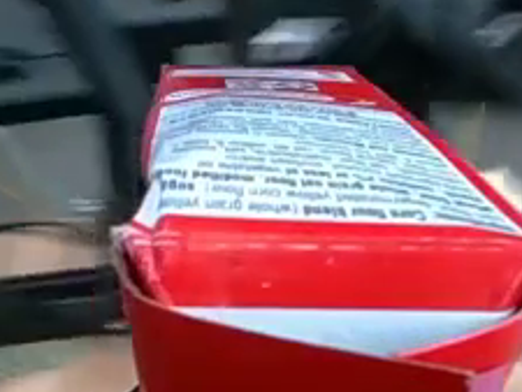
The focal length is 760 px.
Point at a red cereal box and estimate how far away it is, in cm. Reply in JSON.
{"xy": [342, 279], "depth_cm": 6.0}
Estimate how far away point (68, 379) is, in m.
0.651
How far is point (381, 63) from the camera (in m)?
0.342
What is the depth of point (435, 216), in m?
0.065
